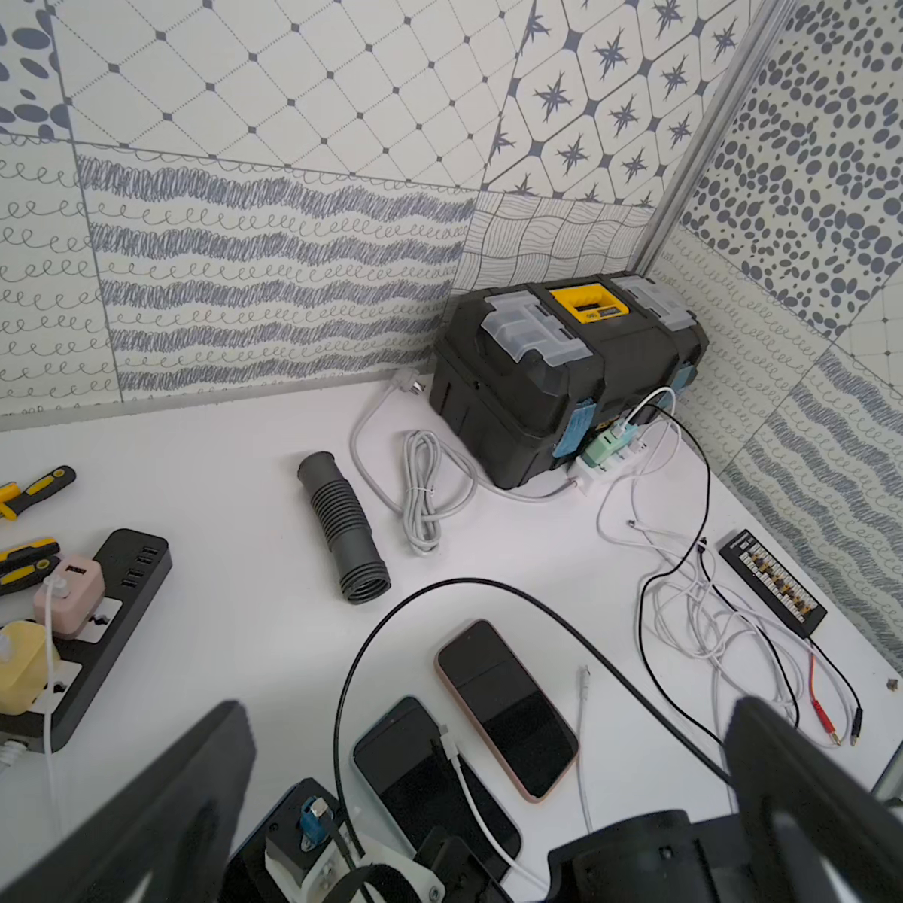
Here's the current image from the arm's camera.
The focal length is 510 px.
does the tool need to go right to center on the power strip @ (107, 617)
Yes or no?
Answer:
No
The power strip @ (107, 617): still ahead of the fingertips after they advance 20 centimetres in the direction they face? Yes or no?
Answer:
Yes
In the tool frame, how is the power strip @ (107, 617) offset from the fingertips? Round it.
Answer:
Left: 31 centimetres, then down: 21 centimetres, then forward: 24 centimetres
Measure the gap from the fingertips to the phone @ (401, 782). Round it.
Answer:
About 39 centimetres
